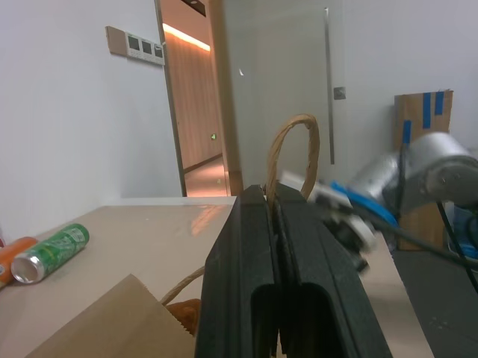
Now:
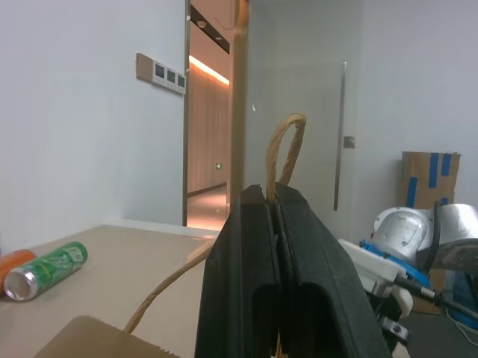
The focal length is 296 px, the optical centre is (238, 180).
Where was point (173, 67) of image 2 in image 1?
[147, 37]
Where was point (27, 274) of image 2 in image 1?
[32, 259]
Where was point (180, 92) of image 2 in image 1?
[159, 63]
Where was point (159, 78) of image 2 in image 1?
[134, 51]
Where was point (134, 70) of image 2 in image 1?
[107, 45]
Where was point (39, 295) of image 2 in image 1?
[47, 277]
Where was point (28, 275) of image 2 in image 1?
[32, 259]
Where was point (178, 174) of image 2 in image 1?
[170, 147]
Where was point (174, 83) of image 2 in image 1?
[151, 54]
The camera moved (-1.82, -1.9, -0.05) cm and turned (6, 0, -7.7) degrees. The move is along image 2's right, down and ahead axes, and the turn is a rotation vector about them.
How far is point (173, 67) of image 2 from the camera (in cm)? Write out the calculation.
Same point in image 1: (147, 37)
Lens distortion: small
With the camera's turn undone = (147, 37) rotated by (-6, 0, 7.7) degrees = (168, 63)
Shift in x = 168 - 173 = -5 px, too small to triangulate
Depth by eye ≈ 116.1 cm
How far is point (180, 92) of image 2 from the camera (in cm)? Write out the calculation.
Same point in image 1: (159, 63)
Lens distortion: small
With the camera's turn undone = (159, 63) rotated by (-6, 0, 7.7) degrees = (176, 88)
Shift in x = 176 - 180 = -4 px, too small to triangulate
Depth by eye ≈ 122.4 cm
